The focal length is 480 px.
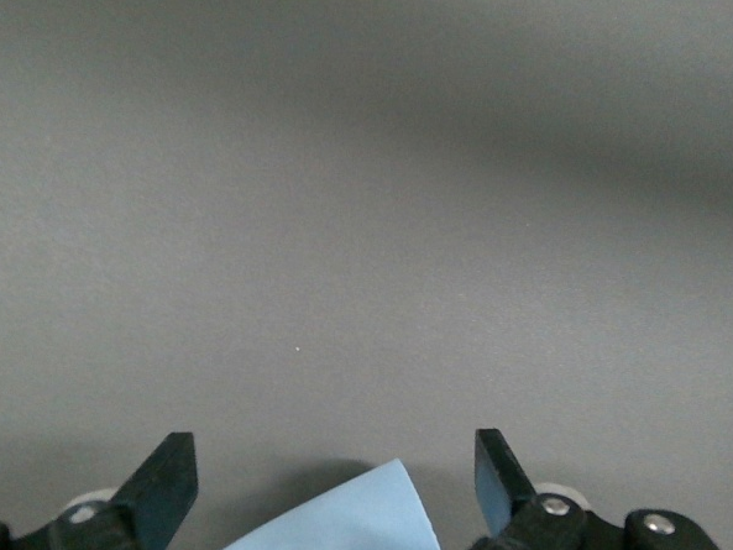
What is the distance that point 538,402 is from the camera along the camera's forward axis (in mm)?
250

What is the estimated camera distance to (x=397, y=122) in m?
0.27

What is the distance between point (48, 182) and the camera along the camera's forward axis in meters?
0.23

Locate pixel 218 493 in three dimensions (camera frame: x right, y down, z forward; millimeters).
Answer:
(-68, 101, 219)

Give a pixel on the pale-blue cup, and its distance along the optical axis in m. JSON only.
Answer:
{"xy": [340, 538], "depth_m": 0.174}

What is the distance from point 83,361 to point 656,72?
1.206 feet

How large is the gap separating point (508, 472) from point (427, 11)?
0.867 ft

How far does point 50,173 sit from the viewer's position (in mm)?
235

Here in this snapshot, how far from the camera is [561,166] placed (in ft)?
0.92

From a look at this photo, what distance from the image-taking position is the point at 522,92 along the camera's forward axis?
0.28 metres

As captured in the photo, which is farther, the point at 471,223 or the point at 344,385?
the point at 471,223

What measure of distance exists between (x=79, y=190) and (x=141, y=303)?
6.5 centimetres

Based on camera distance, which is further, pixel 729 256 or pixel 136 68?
pixel 729 256

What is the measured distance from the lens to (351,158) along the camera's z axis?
260 mm

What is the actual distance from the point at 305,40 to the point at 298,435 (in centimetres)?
21.3

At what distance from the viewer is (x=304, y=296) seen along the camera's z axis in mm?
242

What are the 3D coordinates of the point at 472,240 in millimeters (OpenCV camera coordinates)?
(58, -19, 262)

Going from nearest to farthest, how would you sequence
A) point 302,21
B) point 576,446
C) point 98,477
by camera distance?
point 98,477, point 576,446, point 302,21
